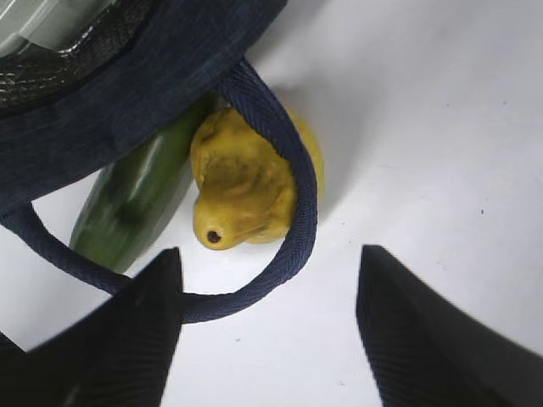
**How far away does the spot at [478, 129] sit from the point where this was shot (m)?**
~0.227 metres

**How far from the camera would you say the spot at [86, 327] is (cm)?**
~7.8 centimetres

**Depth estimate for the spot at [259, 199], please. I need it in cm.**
~19.0 centimetres

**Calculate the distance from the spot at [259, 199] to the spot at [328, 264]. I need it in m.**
~0.086 metres

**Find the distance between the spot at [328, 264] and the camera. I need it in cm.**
~25.5 centimetres

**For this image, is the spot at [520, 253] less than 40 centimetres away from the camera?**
Yes

